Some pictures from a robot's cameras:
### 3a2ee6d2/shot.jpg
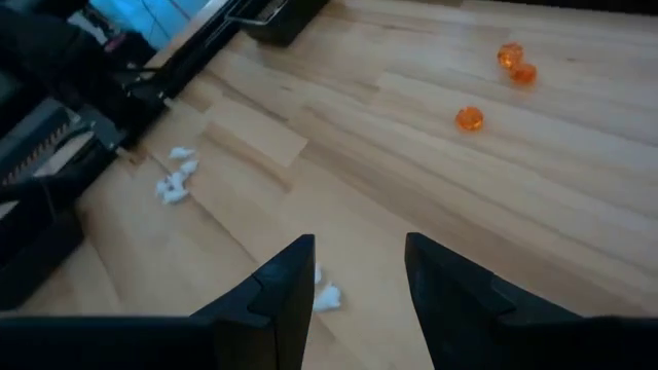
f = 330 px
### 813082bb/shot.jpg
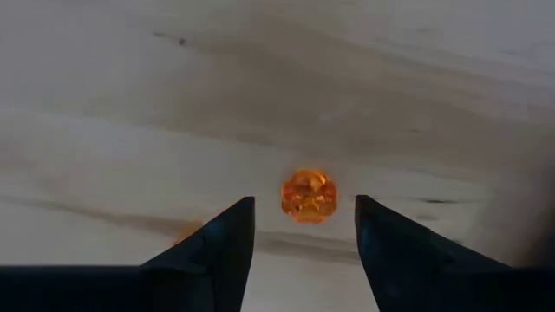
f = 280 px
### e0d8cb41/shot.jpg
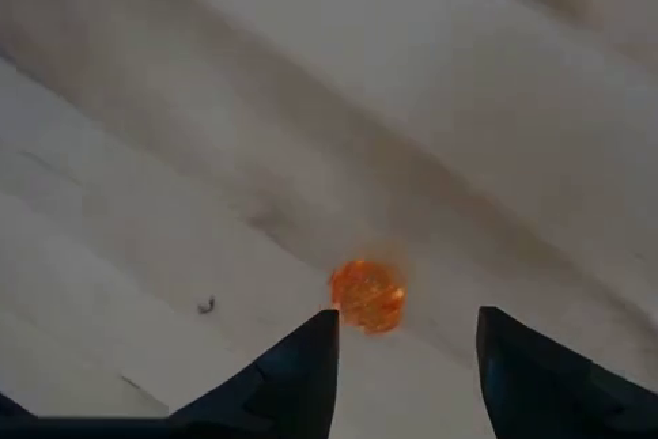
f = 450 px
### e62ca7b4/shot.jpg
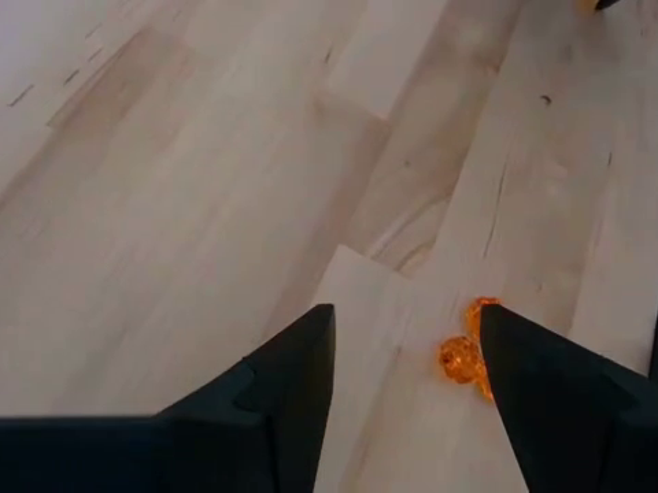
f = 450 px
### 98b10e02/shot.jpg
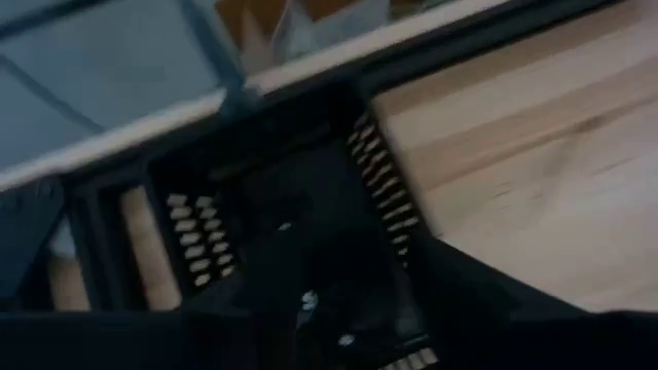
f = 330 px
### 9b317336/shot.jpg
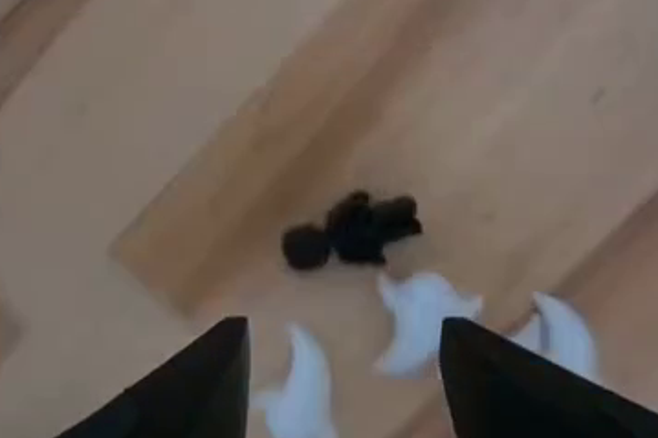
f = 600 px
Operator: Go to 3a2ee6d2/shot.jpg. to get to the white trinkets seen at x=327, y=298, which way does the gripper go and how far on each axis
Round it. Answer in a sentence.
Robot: The move is 1 centimeter left, 12 centimeters down and 13 centimeters forward.
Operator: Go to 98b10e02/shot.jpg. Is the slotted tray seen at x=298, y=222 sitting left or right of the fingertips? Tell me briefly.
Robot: Should be left.
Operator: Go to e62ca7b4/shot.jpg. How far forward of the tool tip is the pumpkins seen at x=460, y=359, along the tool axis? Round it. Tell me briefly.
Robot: 9 centimeters ahead.
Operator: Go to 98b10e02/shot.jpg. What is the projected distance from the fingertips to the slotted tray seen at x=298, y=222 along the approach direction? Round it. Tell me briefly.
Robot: Roughly 8 centimeters ahead of the tips.
